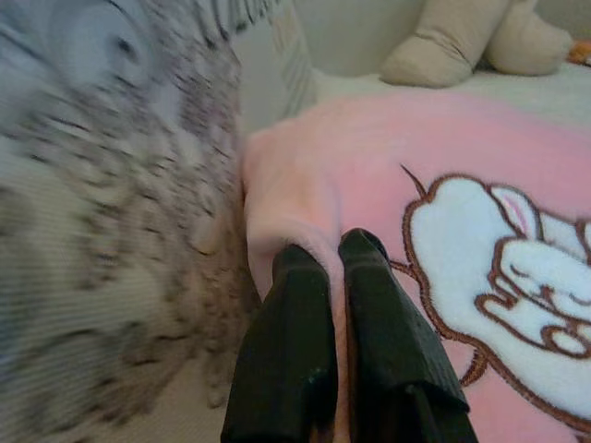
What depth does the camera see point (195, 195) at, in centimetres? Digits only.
17.5
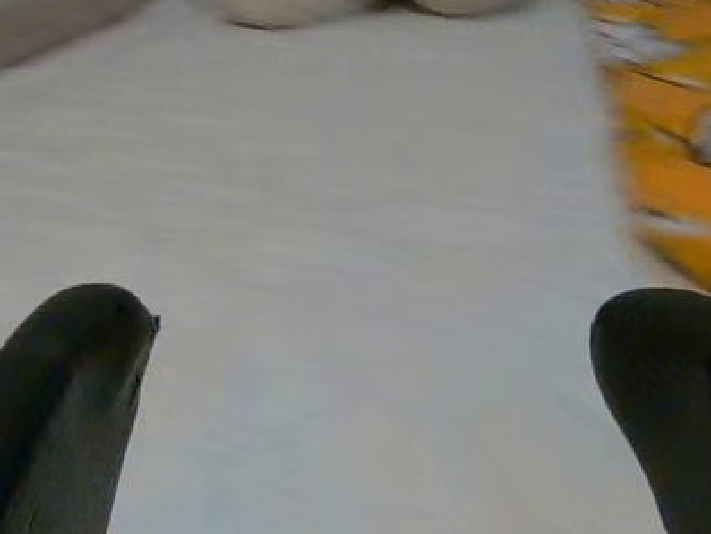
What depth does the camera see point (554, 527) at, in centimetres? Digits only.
27.0
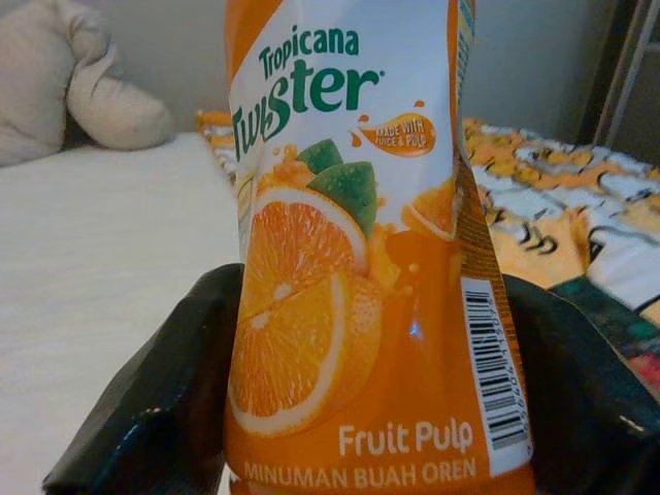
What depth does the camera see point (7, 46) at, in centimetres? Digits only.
78.1
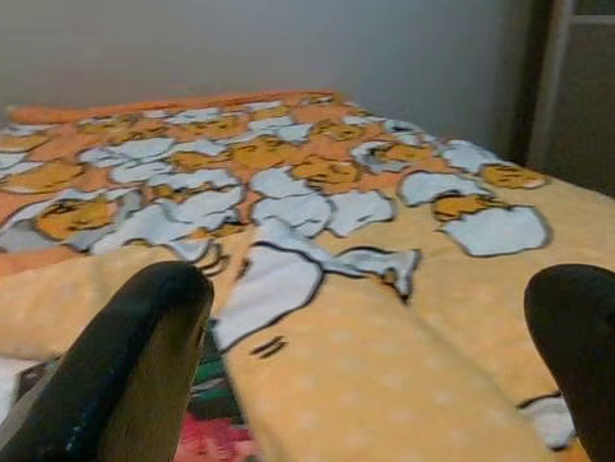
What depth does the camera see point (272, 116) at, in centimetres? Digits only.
107.7
